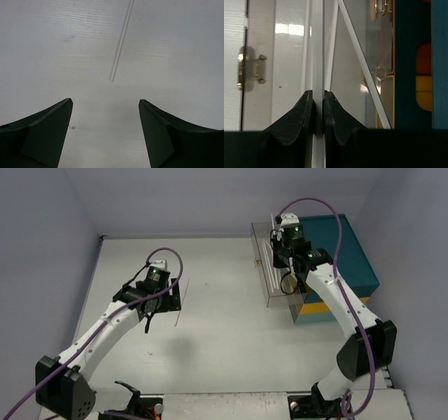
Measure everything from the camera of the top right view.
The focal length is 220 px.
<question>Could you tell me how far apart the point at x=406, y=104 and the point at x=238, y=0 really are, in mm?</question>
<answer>around 325 millimeters</answer>
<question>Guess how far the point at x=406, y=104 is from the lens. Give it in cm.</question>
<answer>around 21.9 centimeters</answer>
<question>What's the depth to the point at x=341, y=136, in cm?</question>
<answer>around 7.4 centimeters</answer>
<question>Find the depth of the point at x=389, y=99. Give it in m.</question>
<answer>around 0.234 meters</answer>
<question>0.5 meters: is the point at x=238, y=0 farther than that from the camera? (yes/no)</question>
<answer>no</answer>
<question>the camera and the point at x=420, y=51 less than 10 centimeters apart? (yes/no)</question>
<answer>no</answer>
